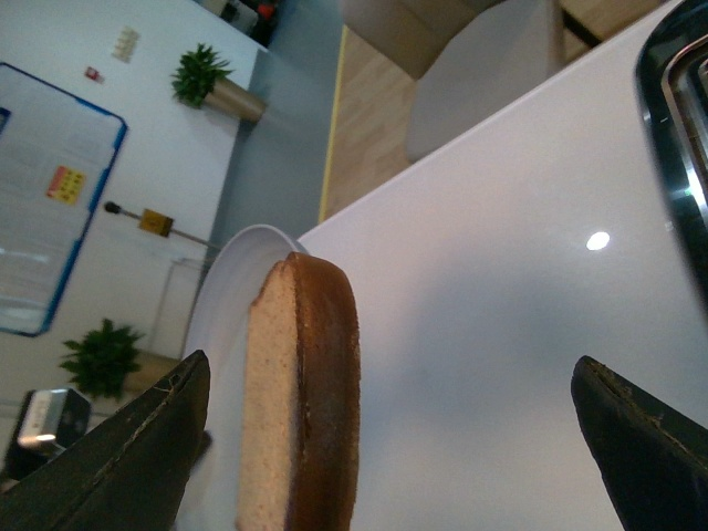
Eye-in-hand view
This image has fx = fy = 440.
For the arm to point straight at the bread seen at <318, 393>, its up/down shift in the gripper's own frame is 1 inch down.
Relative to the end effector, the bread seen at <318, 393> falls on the left.
